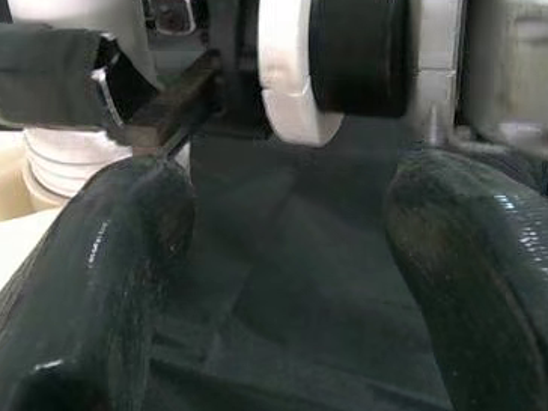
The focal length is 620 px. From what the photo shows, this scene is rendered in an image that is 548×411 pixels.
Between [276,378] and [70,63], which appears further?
[276,378]

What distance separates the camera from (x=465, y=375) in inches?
3.00

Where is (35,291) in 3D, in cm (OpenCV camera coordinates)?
(-2.5, 0.9, 6.3)

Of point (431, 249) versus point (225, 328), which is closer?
point (431, 249)

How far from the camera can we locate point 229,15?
5.56 inches

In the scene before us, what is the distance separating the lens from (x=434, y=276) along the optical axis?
86mm

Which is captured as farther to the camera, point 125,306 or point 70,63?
point 70,63

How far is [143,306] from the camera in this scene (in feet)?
0.240

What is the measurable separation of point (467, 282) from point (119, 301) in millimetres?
40

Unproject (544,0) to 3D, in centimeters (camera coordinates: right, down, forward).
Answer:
(5.0, -3.8, 11.3)

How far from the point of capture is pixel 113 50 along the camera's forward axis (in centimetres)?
13.7

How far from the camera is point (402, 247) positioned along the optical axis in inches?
3.79

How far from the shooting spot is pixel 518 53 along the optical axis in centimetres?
11.9

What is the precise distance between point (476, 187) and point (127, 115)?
0.291 feet

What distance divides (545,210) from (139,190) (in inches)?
2.00

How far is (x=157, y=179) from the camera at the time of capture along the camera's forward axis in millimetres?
88

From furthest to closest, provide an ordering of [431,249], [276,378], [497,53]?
1. [276,378]
2. [497,53]
3. [431,249]

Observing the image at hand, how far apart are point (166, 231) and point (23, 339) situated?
0.098 feet

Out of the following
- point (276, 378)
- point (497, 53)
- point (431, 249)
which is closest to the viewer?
point (431, 249)

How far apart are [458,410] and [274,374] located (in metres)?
0.153

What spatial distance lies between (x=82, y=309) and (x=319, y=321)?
0.609ft

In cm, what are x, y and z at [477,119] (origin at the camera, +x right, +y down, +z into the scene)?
(4.5, -1.9, 13.7)

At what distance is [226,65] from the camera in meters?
0.148
